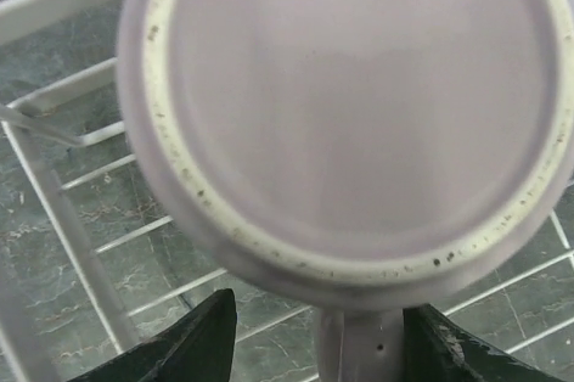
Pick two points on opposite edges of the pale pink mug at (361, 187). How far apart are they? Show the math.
Actual size ≈ 8.7 cm
Opposite edges: (151, 187), (563, 187)
Size in pixels = 563 − 151 = 412 px
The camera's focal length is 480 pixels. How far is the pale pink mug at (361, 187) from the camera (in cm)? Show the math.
Distance from the camera = focal length × actual size / size in pixels = 480 × 8.7 / 412 = 10.1 cm
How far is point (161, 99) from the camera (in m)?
0.09
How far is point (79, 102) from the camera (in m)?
0.22
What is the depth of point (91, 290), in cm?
22.0
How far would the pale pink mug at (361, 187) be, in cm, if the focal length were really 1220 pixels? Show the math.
Distance from the camera = focal length × actual size / size in pixels = 1220 × 8.7 / 412 = 25.8 cm
